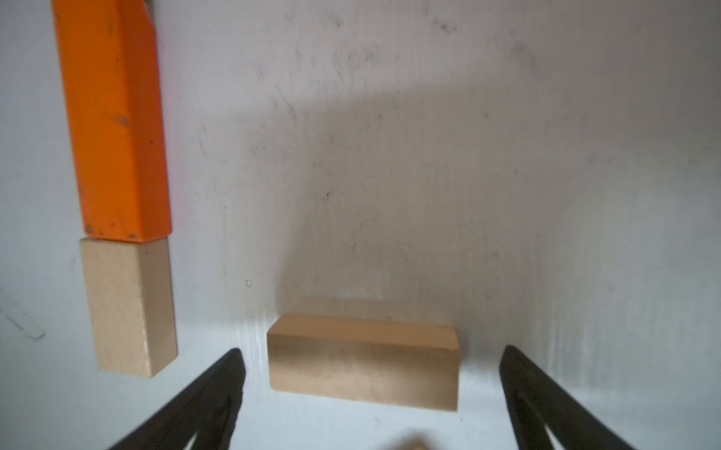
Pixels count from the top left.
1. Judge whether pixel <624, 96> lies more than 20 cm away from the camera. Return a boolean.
False
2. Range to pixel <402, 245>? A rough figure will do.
10 cm
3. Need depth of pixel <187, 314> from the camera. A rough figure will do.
12 cm
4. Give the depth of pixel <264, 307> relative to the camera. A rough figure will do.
12 cm
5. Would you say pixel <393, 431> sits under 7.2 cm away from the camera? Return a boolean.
False
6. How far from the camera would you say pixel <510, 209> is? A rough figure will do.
10 cm
